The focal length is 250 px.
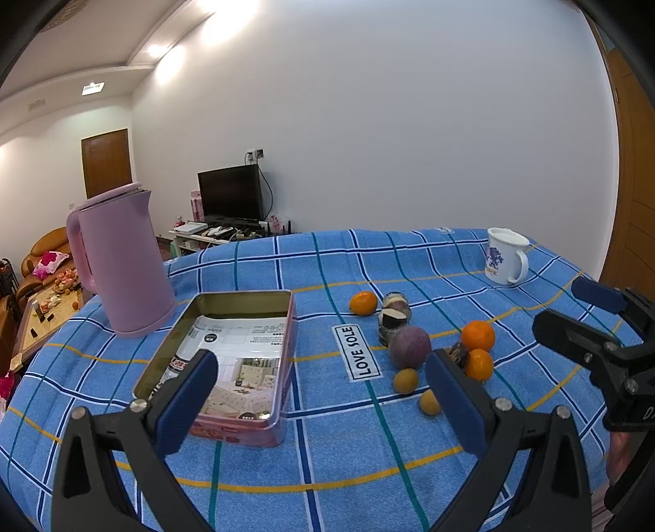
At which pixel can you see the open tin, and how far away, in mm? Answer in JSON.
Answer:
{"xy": [287, 348], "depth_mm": 254}

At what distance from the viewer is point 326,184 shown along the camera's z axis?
156.6 centimetres

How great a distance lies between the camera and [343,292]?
1.363 ft

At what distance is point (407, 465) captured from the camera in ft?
0.519

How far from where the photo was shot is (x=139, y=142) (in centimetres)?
262.3

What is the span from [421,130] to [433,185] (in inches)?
12.72

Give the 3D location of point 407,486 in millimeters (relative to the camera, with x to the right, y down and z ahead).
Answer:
(69, 166, 141)

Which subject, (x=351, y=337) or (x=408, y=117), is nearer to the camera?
(x=351, y=337)

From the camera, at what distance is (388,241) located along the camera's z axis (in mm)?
495

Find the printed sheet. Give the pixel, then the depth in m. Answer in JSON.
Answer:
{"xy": [236, 356], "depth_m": 0.289}

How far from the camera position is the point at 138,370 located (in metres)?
0.252

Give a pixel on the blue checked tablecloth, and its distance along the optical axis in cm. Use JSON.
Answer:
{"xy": [348, 262], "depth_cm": 47.0}

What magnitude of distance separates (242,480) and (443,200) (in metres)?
1.457

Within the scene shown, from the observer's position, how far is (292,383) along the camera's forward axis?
0.842 feet

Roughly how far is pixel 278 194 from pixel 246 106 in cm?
81.8

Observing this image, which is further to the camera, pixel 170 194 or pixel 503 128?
pixel 170 194

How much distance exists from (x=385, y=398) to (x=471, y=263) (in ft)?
1.321

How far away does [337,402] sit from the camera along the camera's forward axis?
9.02 inches

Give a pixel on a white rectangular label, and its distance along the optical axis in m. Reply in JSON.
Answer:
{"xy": [357, 353], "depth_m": 0.288}

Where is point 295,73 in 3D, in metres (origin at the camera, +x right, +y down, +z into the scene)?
(-0.175, -1.425, 1.281)

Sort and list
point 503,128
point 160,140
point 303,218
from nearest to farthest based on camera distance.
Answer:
point 503,128, point 303,218, point 160,140
